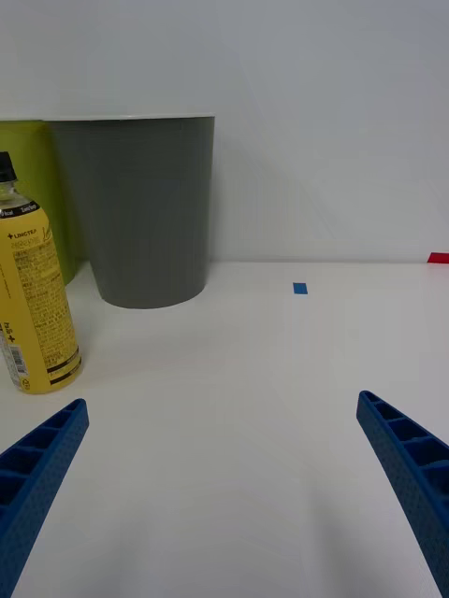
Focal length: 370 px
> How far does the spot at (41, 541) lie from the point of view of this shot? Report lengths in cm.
21.9 cm
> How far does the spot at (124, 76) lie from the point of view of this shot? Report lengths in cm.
51.4 cm
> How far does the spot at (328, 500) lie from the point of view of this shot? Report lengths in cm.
24.1 cm
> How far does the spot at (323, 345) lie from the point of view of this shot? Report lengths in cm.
40.8 cm
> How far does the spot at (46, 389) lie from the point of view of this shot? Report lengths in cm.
33.4 cm
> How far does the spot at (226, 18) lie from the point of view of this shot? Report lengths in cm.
47.8 cm
